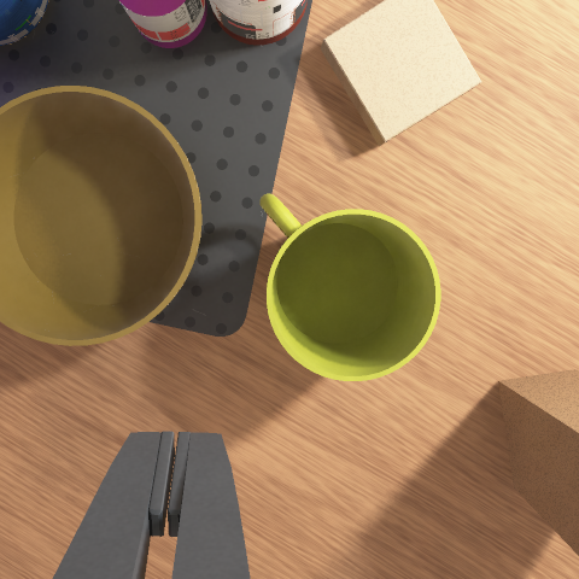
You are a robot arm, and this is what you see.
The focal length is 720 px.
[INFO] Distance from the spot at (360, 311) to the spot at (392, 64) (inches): 6
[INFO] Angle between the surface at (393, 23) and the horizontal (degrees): 0
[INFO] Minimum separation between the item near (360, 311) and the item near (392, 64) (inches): 2
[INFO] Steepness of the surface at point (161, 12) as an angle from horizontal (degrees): 88
